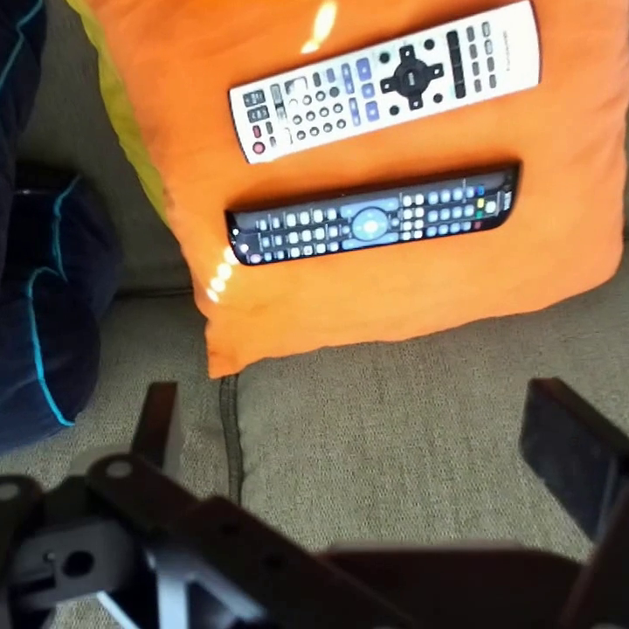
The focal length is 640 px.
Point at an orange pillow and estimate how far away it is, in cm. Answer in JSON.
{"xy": [190, 49], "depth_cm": 42.4}
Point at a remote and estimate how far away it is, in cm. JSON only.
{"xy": [465, 62], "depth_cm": 40.4}
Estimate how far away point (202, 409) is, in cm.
64.9
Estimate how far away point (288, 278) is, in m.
0.51
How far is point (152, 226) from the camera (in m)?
0.71
